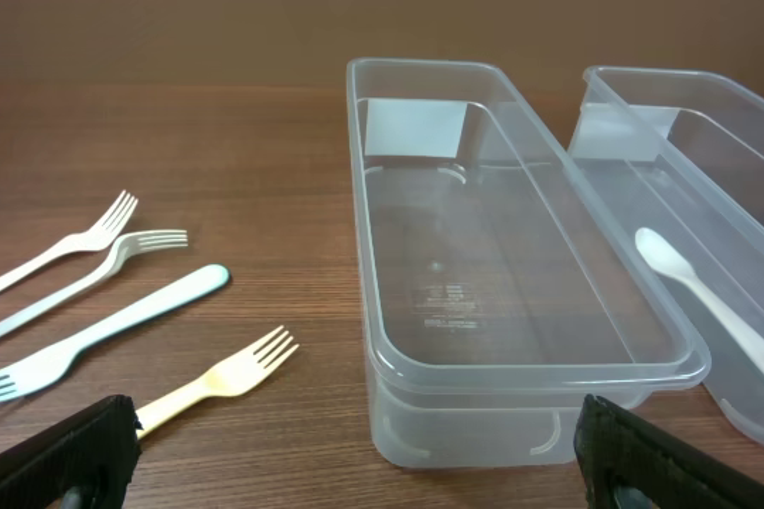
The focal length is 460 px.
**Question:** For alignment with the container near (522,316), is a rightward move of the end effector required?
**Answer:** Yes.

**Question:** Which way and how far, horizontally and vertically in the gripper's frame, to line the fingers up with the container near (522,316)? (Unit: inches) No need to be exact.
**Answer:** 4 inches right / 4 inches down.

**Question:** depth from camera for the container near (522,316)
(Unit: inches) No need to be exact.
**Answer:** Around 12 inches.

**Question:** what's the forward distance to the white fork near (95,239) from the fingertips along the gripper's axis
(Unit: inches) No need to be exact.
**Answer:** Around 9 inches.

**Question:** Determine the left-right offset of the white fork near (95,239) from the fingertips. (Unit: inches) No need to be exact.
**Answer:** 8 inches left.

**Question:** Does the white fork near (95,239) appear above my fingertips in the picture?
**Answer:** Yes.

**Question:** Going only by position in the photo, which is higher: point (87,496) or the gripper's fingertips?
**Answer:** The gripper's fingertips.

